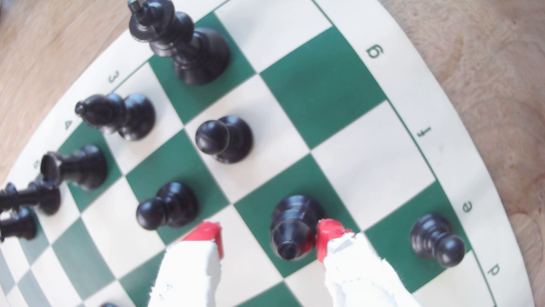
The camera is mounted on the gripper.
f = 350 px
| depth to the surface at (470, 238) (metres) | 0.13 |
| depth to the surface at (289, 162) (metres) | 0.13 |
| depth to the surface at (236, 158) (metres) | 0.13 |
| depth to the surface at (438, 134) (metres) | 0.13 |
| depth to the surface at (99, 161) (metres) | 0.14 |
| depth to the surface at (15, 118) (metres) | 0.15 |
| depth at the surface at (485, 170) (metres) | 0.13 |
| the surface at (15, 118) → the surface at (438, 134) length (metres) | 0.23 |
